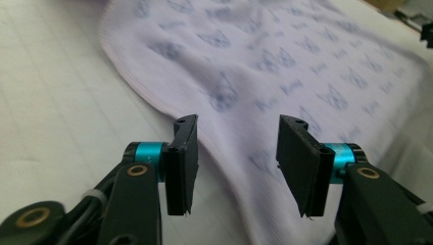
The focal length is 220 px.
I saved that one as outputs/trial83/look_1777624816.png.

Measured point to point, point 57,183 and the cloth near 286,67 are 8 inches apart.
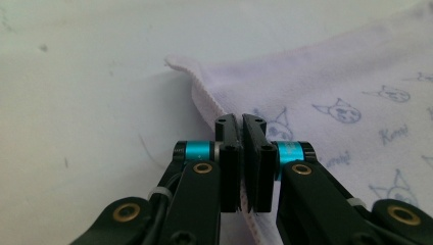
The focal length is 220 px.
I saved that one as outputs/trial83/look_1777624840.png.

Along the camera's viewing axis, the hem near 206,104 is 6 inches out.
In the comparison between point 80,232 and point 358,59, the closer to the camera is point 80,232.
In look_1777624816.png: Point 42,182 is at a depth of 4 inches.
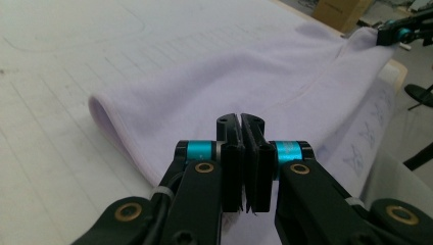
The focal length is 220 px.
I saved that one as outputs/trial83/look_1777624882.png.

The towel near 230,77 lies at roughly 10 inches from the camera.
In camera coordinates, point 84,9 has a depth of 11 inches.
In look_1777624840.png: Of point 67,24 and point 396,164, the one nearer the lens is point 396,164.
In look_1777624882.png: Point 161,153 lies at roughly 6 inches from the camera.
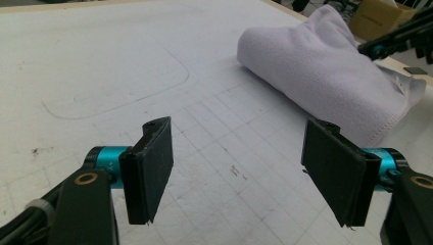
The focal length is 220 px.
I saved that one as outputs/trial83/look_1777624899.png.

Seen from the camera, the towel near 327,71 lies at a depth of 8 inches.
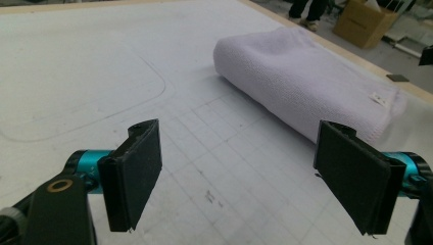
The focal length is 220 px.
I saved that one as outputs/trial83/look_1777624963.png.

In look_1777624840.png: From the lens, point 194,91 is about 6 inches away.
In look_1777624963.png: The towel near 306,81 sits 8 inches from the camera.
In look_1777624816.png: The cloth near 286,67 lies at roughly 8 inches from the camera.
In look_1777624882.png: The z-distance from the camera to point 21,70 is 7 inches.
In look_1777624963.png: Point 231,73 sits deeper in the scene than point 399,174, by 7 inches.
